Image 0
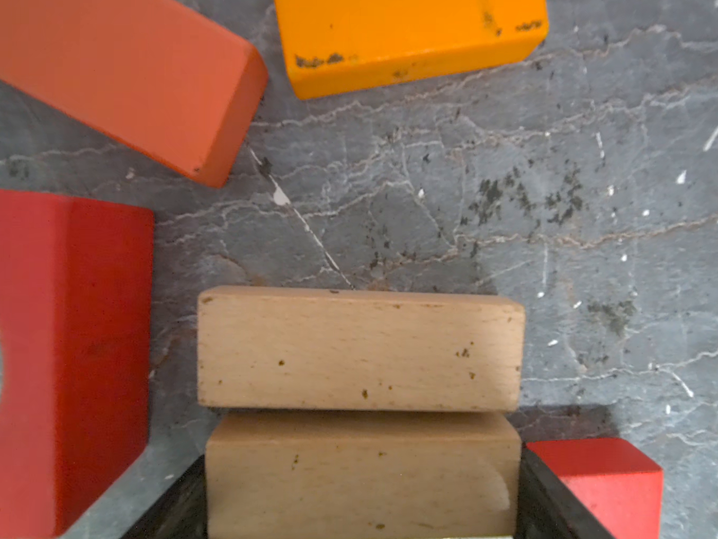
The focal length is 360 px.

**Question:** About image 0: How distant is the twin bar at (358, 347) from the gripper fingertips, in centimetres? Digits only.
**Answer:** 3.7

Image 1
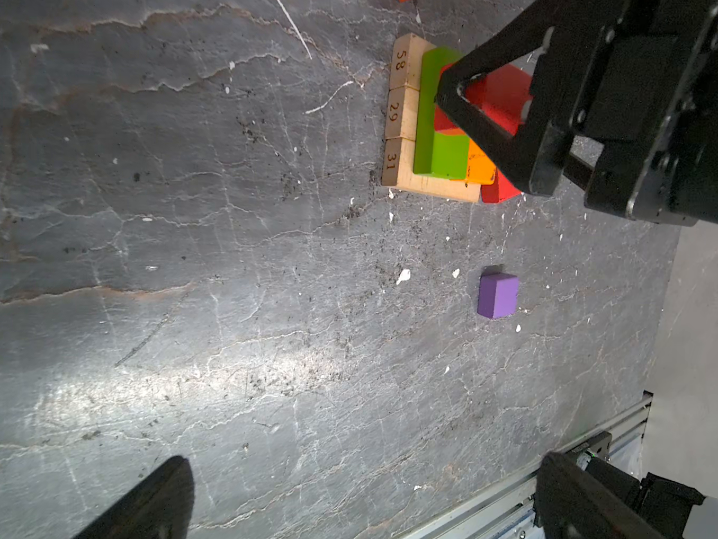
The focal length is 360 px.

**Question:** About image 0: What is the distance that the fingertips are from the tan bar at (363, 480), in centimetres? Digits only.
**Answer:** 1.3

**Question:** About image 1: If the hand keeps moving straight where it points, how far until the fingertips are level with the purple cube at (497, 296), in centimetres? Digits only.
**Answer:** 17.8

